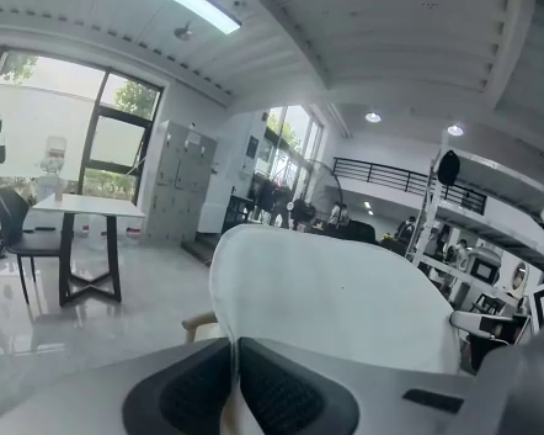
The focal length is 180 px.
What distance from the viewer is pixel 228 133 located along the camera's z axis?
14.687ft

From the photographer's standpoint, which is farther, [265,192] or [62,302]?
[265,192]

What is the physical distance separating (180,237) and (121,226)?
46.25 inches

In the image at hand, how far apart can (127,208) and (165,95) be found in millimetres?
2948

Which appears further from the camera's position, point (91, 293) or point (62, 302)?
point (91, 293)

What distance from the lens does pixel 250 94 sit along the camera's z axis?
3781 millimetres

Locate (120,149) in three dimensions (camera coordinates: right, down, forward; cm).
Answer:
(-284.4, -143.8, 284.9)

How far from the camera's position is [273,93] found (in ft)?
11.234

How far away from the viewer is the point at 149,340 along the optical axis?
1038mm

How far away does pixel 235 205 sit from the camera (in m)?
5.095

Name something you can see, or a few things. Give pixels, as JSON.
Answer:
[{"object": "white fabric", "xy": [334, 298]}]

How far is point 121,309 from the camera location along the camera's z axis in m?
1.199

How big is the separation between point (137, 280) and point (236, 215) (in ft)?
11.941

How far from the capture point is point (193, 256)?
123.02 inches

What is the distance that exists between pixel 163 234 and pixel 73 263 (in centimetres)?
167.5

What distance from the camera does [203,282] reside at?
230.5cm

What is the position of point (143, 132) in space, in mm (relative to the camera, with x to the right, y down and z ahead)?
(-2499, -1834, 3140)

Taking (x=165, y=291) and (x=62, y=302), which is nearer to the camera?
(x=62, y=302)
